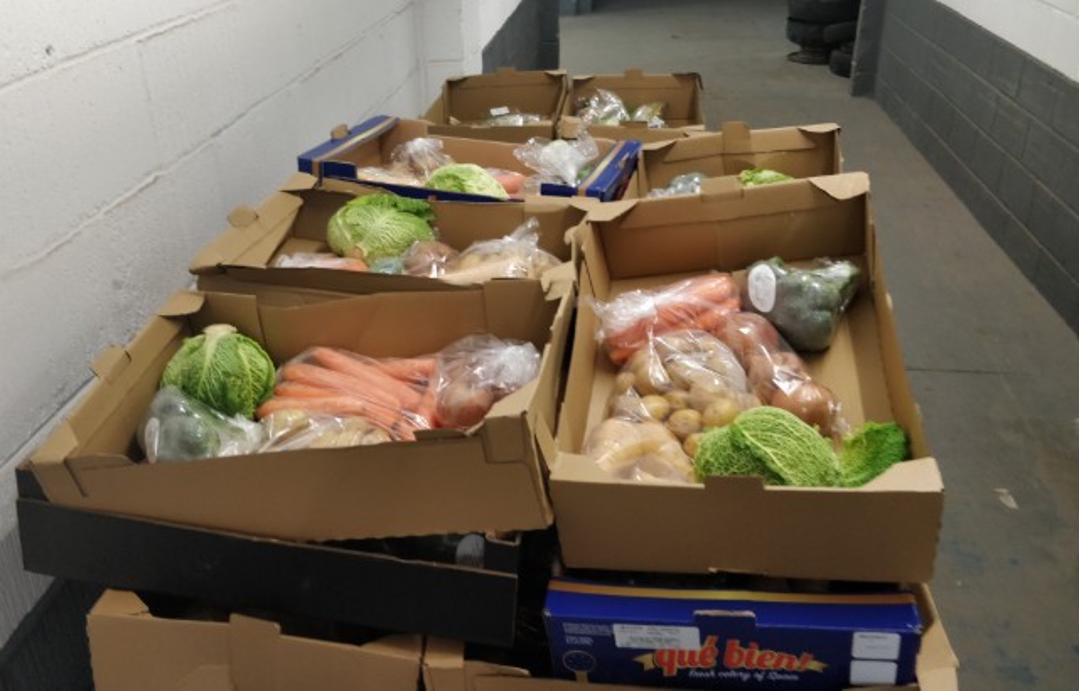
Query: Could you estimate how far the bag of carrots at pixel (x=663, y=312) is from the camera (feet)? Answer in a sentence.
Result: The depth at the bag of carrots at pixel (x=663, y=312) is 6.2 feet.
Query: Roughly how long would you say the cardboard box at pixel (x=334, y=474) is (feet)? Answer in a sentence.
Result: The true length of the cardboard box at pixel (x=334, y=474), not its pixel size, is 1.8 feet.
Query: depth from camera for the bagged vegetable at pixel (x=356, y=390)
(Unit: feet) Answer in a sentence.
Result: From the viewpoint of this photo, the bagged vegetable at pixel (x=356, y=390) is 5.5 feet away.
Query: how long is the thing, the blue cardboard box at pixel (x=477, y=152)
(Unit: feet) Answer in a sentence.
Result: The length of the blue cardboard box at pixel (x=477, y=152) is about 1.8 feet.
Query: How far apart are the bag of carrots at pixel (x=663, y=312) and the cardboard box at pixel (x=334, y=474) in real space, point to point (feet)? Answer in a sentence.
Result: Measured in 3D, the distance from the bag of carrots at pixel (x=663, y=312) to the cardboard box at pixel (x=334, y=474) is 2.0 feet.
